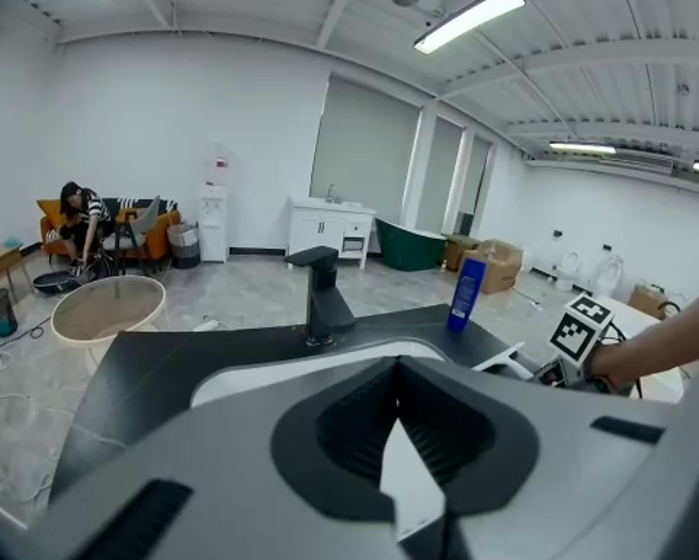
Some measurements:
The surface at (384, 217) appears at a camera distance of 10.9 ft.
From the viewpoint of this photo, the surface at (377, 262) is 10.5 ft away.
The distance from the surface at (256, 160) to the surface at (442, 220) is 10.4 ft.
In this photo, of the surface at (256, 160) and the surface at (442, 220), the more distant one is the surface at (442, 220).
The Euclidean distance from the surface at (377, 262) to the surface at (289, 128) measures 7.0 ft.
